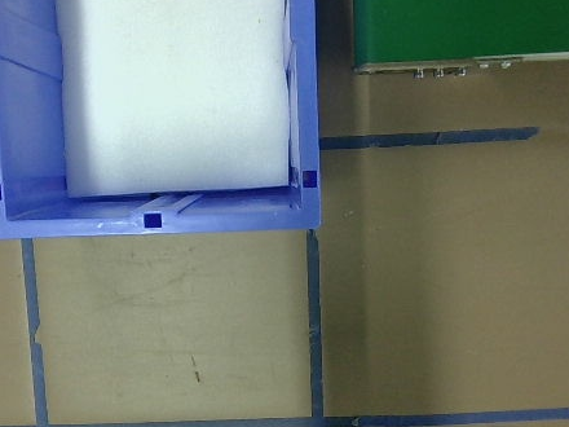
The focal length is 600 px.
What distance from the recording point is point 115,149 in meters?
0.453

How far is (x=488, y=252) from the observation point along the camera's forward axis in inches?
19.81

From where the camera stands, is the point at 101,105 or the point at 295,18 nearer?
the point at 295,18

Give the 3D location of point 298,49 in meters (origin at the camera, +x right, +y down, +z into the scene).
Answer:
(0.008, -0.094, 0.349)

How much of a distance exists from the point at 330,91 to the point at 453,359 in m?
0.247

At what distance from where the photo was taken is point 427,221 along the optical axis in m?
0.499

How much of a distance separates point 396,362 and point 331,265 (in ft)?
0.331

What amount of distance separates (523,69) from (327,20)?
0.159 metres

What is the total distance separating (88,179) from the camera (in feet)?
1.490

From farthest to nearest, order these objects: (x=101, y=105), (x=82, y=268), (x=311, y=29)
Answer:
1. (x=82, y=268)
2. (x=101, y=105)
3. (x=311, y=29)

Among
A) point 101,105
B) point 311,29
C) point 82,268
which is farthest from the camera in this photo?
point 82,268

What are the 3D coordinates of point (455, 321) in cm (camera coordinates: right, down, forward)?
(14.4, 9.1, 50.9)

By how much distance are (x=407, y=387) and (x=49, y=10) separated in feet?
1.359

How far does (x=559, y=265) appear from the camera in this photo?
1.658ft

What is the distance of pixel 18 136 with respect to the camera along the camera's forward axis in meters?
0.376

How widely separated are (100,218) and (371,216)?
0.230 metres

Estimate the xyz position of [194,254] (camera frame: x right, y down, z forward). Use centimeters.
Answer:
(-7.6, 3.4, 50.0)

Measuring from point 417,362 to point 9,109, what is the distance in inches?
14.67

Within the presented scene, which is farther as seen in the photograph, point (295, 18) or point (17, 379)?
point (17, 379)

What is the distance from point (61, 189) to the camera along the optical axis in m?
0.441

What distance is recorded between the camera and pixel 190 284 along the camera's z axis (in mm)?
502

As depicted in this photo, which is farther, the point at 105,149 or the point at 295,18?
the point at 105,149

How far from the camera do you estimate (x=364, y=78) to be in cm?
48.5
